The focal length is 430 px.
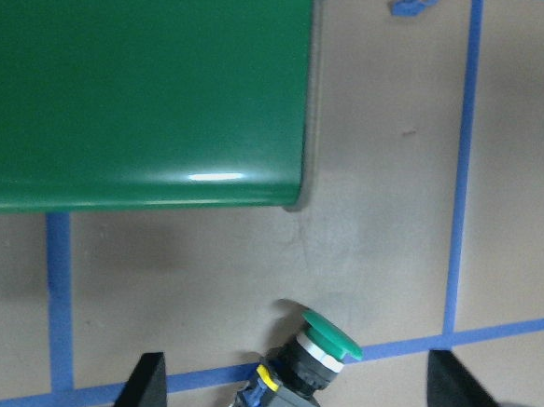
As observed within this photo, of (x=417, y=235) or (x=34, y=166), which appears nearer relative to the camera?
(x=34, y=166)

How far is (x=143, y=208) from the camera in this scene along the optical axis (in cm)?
14.8

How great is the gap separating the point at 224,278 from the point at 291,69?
0.123 metres

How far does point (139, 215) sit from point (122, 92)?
3.47 inches

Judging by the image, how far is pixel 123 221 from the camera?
8.28 inches

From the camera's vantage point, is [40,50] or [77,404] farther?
[77,404]

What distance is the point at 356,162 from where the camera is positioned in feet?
0.842

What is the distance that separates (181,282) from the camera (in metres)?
0.226

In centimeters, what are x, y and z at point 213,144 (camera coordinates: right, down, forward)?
(-2.0, -2.0, 14.9)

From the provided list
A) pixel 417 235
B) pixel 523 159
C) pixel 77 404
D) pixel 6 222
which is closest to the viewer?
pixel 6 222

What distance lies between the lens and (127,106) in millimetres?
138

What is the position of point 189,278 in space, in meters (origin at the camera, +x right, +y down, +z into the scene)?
(-0.043, 0.039, 0.227)

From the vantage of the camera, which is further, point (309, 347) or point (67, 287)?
point (309, 347)

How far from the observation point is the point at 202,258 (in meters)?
0.228

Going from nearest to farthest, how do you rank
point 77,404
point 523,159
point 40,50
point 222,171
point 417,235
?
point 40,50 → point 222,171 → point 77,404 → point 417,235 → point 523,159

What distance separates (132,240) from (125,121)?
9.0 centimetres

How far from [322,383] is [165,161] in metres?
0.151

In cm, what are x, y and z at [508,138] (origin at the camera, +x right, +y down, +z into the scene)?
(16.3, -4.5, 29.9)

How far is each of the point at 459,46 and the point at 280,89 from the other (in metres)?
0.176

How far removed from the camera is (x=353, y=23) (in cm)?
24.5

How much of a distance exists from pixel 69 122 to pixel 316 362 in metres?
0.168

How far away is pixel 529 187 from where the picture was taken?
31.2cm

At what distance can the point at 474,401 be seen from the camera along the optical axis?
0.377ft
